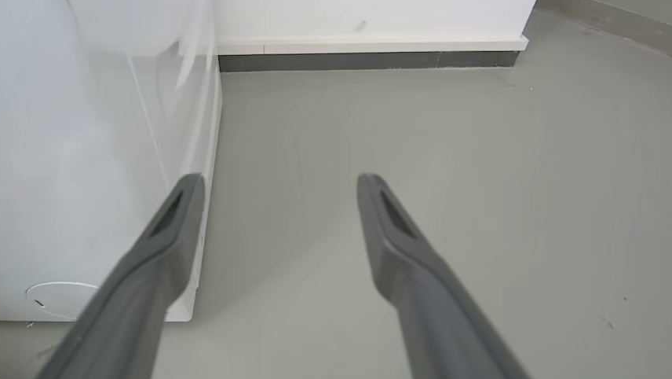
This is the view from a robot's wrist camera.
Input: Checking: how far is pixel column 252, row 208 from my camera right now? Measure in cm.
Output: 62.8 cm
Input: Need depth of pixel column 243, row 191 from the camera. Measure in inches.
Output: 25.6 in
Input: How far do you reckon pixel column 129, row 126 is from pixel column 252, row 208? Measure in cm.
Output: 38.1 cm
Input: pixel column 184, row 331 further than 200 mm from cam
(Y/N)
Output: Y
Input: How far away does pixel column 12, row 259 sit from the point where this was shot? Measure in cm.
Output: 32.3 cm
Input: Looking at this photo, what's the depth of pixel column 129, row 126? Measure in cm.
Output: 25.4 cm
